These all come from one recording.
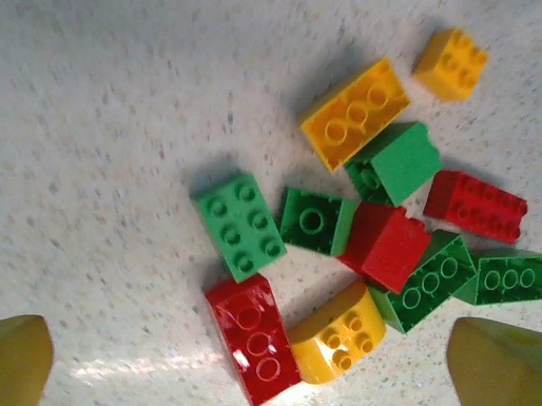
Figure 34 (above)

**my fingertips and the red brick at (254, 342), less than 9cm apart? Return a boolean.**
false

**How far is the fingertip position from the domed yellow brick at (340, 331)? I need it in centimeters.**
15.7cm

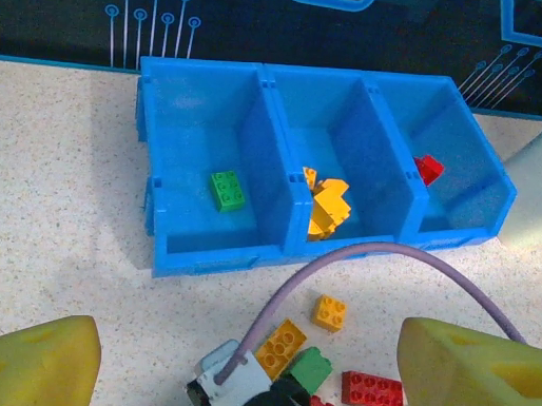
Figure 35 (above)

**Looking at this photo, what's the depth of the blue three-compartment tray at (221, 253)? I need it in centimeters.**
43.7cm

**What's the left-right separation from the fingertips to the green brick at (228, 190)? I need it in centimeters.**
left 2.5cm

